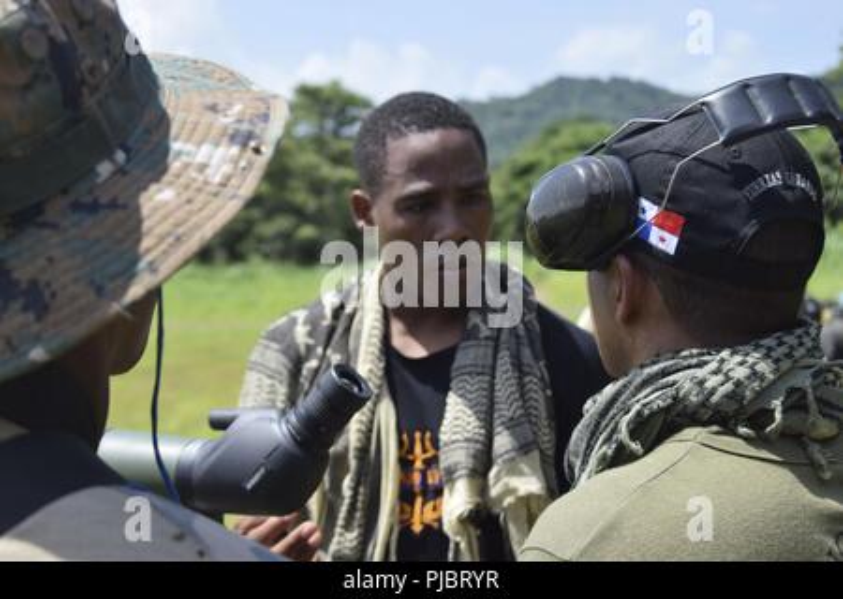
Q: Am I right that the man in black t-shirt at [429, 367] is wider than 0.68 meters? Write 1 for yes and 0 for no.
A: 0
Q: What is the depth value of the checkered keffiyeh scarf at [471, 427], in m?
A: ~1.65 meters
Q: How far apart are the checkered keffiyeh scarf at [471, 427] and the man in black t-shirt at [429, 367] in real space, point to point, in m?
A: ~0.11 meters
